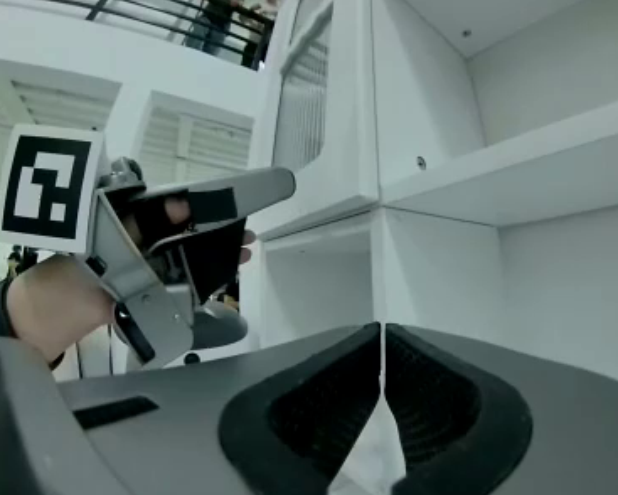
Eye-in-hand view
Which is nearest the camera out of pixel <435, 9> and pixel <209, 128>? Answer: Pixel <435, 9>.
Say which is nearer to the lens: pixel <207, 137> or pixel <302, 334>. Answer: Pixel <302, 334>.
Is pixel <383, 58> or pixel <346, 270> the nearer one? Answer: Pixel <383, 58>.
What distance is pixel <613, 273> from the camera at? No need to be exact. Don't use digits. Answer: One hundred fifty-six millimetres.
